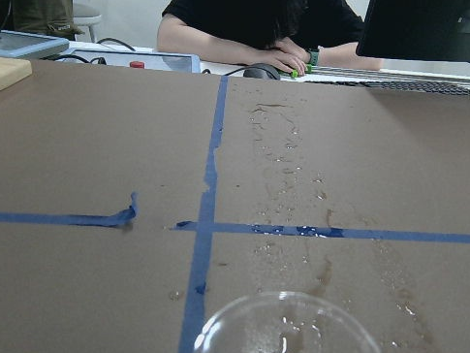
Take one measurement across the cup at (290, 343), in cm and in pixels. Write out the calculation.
True size ≈ 8.1 cm
Edges: (195, 343), (374, 343)
Size in the image = 374 - 195 = 179 px
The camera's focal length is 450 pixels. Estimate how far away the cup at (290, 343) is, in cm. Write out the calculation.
Depth = focal length * true size / size in the image = 450 * 8.1 / 179 = 20.4 cm
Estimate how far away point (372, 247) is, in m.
0.279
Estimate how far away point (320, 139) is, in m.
0.449
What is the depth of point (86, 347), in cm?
18.7
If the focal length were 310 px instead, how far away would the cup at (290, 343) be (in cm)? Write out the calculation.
Depth = focal length * true size / size in the image = 310 * 8.1 / 179 = 14.0 cm
